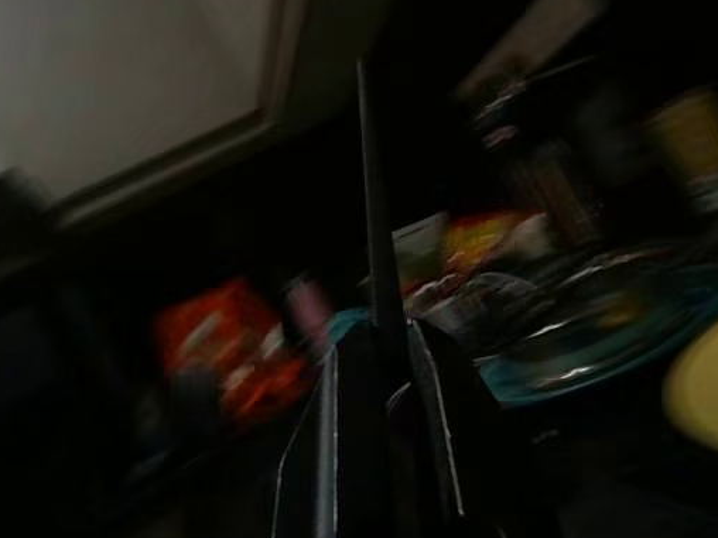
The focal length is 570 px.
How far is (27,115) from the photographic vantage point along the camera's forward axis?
2.792 ft

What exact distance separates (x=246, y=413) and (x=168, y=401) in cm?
14.8

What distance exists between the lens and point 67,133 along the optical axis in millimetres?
868

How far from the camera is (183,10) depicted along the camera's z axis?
0.882m

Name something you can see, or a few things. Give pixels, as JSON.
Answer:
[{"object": "thin dark stick", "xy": [373, 209]}]

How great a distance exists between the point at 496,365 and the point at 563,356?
54 millimetres

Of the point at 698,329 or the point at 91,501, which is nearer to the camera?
the point at 698,329

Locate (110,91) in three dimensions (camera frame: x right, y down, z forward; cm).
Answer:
(-38.9, -27.9, 87.1)

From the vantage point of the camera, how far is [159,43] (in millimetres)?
877

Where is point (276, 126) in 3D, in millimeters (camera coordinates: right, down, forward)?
(-148, -254, 1002)

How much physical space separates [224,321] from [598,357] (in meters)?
0.757

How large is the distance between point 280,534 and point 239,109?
926 mm

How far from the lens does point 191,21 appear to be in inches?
34.82

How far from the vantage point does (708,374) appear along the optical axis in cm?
31.3

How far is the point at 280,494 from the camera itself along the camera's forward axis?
0.226 feet

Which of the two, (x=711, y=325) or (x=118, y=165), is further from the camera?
(x=118, y=165)

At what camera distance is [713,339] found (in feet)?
1.116

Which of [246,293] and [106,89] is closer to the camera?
[106,89]
